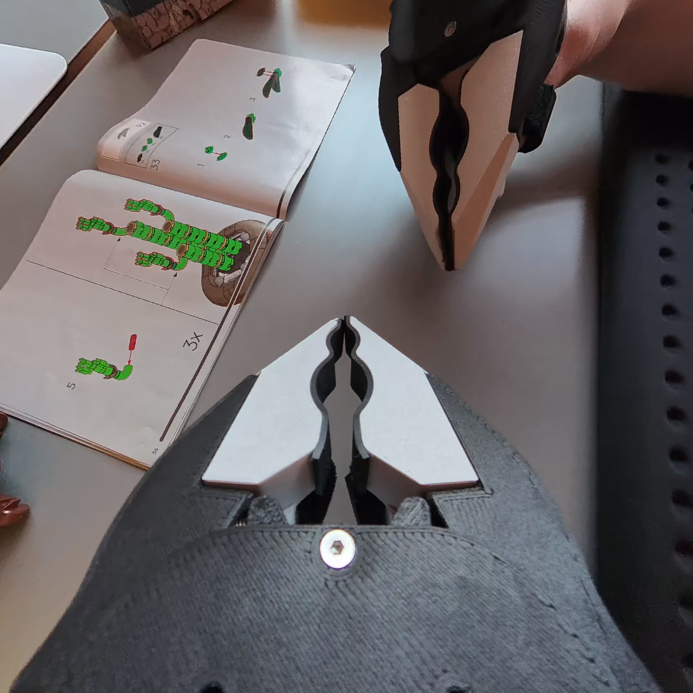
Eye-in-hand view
Quick one: the open instruction booklet located at <169, 232> nearer the lens than the printed box located at <169, 18>?
[a] Yes [b] No
[a] Yes
I wonder if pixel <489, 164> is further away from the camera than the strip located at <656, 337>.
[a] No [b] Yes
[a] No
Work out how far pixel <16, 376> is from the camera's viewpoint.
[a] 19.5cm [b] 11.6cm [c] 6.9cm
[a] 19.5cm
closer to camera: pixel <109, 94> or pixel <52, 274>?
[a] pixel <52, 274> [b] pixel <109, 94>
[a] pixel <52, 274>
